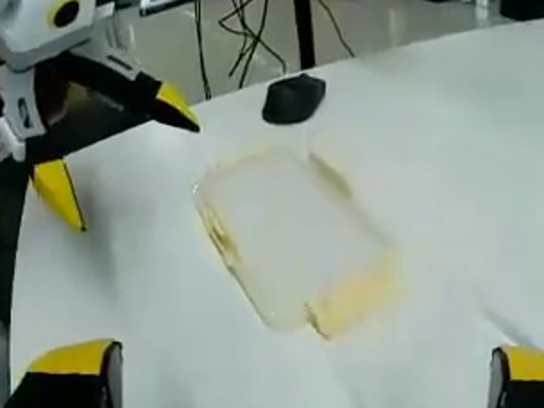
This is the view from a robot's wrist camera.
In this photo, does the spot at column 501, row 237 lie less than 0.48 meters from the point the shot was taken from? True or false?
true
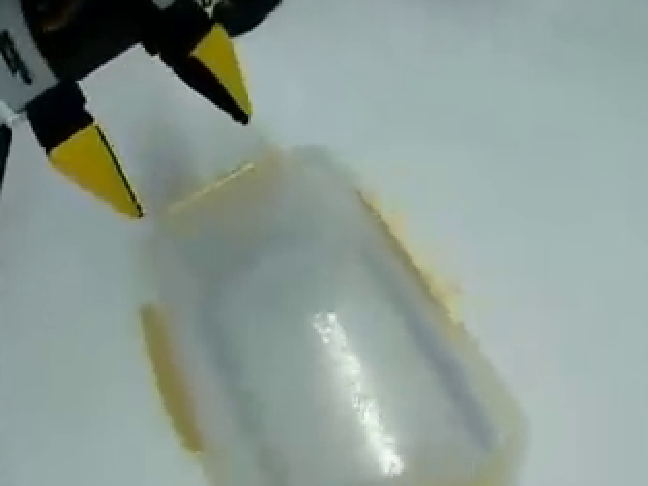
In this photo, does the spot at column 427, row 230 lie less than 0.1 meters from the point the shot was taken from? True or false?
false
